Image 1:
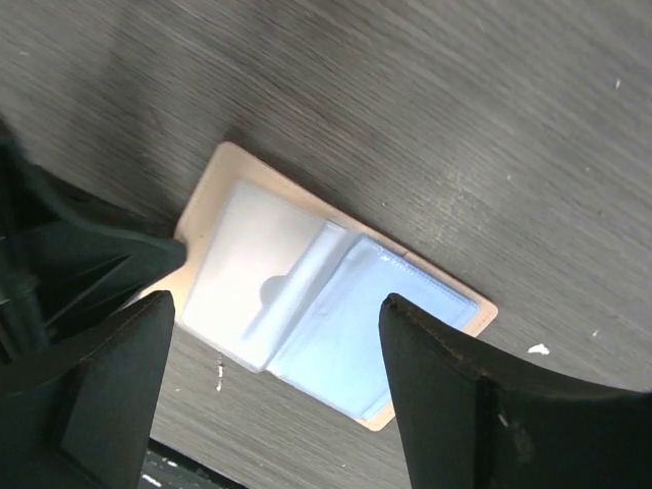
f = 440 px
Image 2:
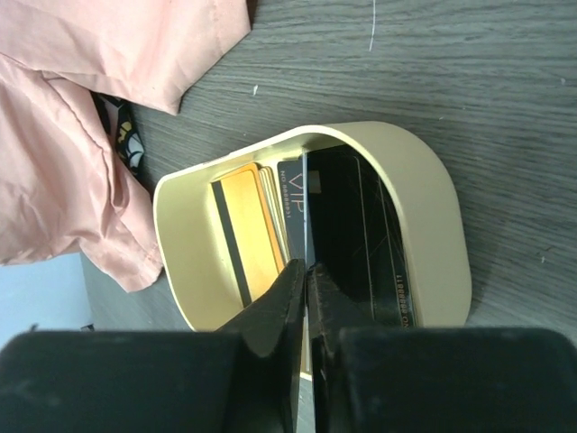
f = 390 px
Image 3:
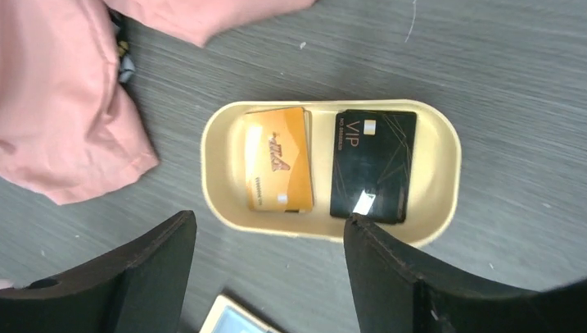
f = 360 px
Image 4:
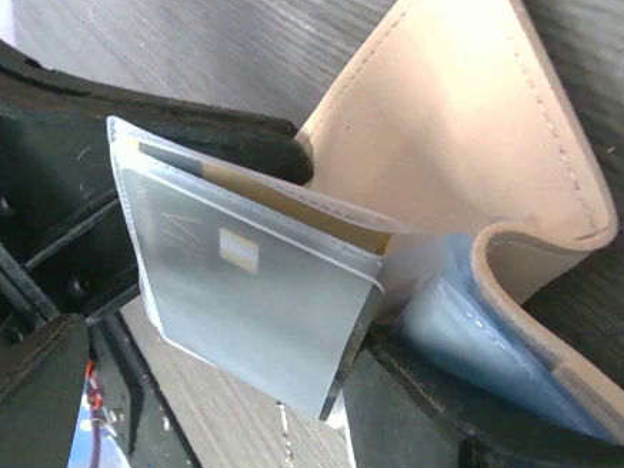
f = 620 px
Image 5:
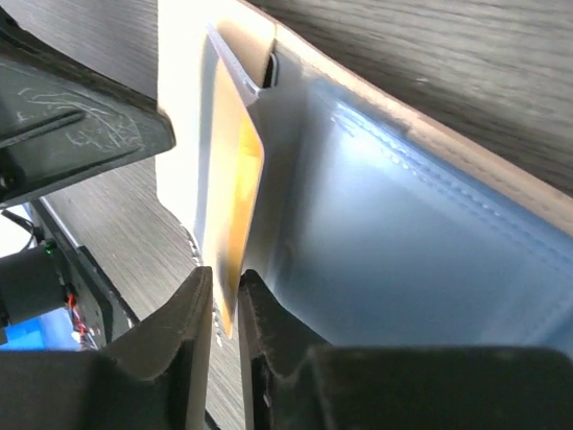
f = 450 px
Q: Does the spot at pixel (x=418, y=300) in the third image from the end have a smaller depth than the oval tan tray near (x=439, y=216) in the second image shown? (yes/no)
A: Yes.
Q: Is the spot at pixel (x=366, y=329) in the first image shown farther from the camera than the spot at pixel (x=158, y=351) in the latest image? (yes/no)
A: Yes.
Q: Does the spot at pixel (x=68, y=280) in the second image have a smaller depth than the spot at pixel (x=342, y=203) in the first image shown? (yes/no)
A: No.
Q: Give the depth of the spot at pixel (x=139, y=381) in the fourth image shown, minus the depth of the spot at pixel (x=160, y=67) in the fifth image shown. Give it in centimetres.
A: 20.3cm.
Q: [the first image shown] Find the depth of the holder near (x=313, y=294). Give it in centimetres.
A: 23.1cm.
